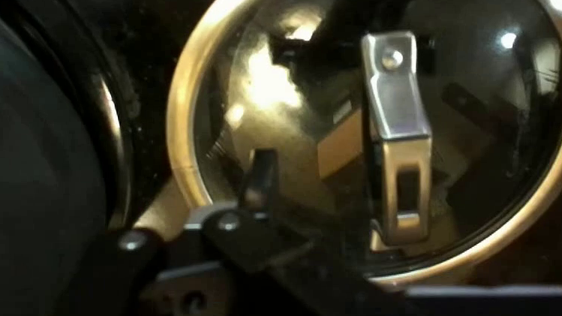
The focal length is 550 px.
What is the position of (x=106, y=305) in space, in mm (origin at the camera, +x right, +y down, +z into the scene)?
(-28, 24, 95)

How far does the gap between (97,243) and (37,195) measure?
0.305 ft

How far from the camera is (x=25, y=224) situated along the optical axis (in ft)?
0.603

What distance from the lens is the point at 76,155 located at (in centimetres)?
22.3

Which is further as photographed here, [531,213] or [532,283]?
[532,283]

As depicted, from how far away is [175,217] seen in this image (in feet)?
0.923

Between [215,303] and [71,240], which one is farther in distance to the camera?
[71,240]

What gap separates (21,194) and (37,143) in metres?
0.023

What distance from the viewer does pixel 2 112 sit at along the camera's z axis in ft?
0.628

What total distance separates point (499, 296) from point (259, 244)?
4.5cm

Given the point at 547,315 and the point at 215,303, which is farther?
the point at 215,303

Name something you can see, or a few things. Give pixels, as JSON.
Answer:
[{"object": "lid", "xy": [307, 41]}]

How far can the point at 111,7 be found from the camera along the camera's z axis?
0.244m

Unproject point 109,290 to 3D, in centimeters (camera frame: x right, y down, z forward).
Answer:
(-2.9, 2.2, 9.8)

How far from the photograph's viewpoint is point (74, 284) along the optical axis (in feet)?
0.331

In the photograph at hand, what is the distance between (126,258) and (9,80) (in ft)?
0.430

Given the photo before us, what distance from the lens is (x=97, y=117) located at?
254 mm

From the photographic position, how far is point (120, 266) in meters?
0.104
